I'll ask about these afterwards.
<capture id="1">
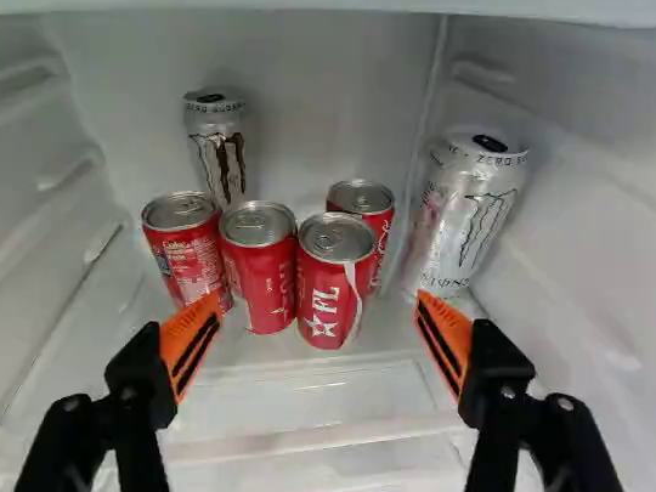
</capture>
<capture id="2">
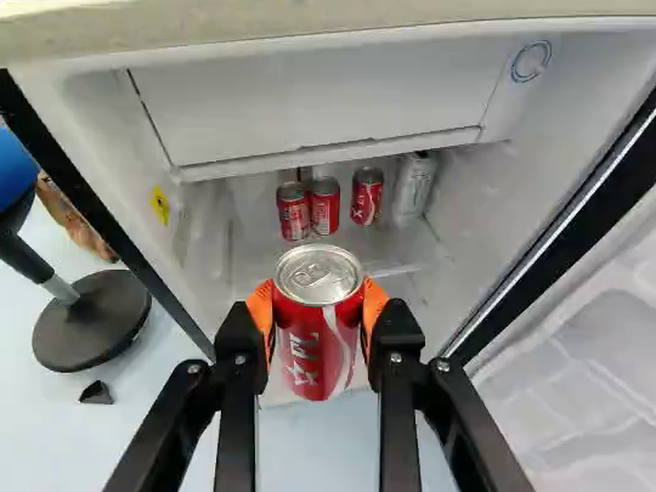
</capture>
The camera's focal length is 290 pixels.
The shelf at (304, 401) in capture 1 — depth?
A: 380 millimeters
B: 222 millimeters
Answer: A
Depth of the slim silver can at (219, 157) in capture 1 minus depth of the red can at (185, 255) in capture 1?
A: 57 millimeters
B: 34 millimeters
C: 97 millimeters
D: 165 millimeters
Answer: A
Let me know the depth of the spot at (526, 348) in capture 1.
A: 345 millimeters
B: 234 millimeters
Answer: B
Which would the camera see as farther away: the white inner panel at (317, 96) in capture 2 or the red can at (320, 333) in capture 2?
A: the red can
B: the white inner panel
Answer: B
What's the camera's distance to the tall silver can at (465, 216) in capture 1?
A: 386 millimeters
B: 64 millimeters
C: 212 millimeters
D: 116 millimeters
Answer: C
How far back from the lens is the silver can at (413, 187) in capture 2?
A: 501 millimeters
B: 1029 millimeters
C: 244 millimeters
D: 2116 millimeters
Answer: A
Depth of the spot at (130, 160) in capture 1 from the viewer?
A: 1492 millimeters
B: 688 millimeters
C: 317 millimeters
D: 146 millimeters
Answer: C
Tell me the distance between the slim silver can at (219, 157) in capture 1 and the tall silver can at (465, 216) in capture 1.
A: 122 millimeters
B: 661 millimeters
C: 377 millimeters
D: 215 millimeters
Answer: D
